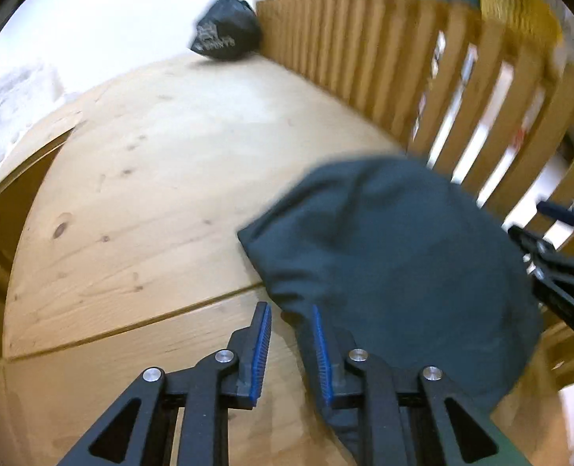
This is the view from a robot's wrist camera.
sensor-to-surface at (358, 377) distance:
67 millimeters
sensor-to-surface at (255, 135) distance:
362 millimeters
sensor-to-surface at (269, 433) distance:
149 millimeters
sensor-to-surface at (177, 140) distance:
351 millimeters
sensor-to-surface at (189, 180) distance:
295 millimeters
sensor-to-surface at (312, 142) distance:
360 millimeters
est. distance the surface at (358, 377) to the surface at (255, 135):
365 millimeters
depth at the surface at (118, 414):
43 millimeters
